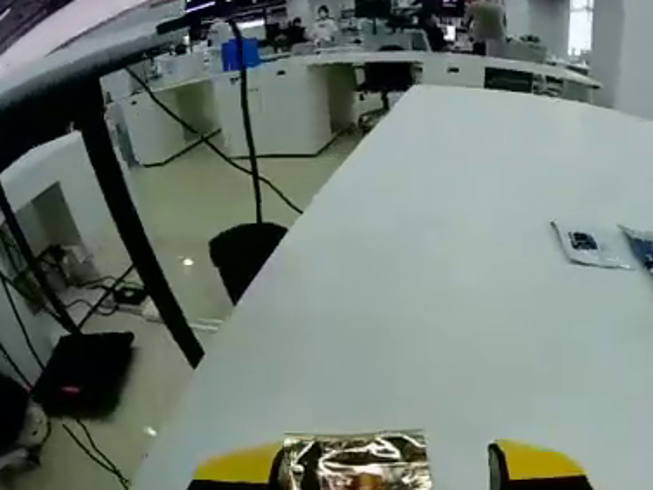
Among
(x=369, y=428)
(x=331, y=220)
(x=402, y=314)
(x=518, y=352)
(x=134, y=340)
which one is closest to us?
(x=369, y=428)

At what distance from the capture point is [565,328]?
174 mm

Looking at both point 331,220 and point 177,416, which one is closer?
point 177,416

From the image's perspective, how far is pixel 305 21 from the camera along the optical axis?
4682 mm

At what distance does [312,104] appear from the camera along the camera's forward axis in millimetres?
2437

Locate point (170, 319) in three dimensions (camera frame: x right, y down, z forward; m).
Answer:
(-0.238, 0.105, 0.509)

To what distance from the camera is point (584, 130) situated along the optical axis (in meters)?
0.542

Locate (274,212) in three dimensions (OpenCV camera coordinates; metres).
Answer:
(-0.285, -0.180, 1.979)

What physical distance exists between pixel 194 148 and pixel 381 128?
3.166 m

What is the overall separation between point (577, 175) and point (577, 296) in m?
0.243

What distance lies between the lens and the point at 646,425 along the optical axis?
0.110 metres

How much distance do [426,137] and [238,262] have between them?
861mm

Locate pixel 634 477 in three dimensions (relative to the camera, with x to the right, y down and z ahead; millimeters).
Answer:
(131, 100, 92)

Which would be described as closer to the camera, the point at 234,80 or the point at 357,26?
the point at 234,80

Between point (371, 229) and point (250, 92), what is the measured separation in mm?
2505

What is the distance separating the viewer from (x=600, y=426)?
0.119 meters

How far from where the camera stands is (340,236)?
0.286m

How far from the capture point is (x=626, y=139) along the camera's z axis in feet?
1.672

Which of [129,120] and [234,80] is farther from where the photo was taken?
[129,120]

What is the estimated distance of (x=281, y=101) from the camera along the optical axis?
95.39 inches

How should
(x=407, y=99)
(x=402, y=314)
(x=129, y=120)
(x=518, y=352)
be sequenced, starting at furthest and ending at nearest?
(x=129, y=120) → (x=407, y=99) → (x=402, y=314) → (x=518, y=352)

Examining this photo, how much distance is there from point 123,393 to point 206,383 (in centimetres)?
110.4

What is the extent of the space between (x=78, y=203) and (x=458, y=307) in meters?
1.697
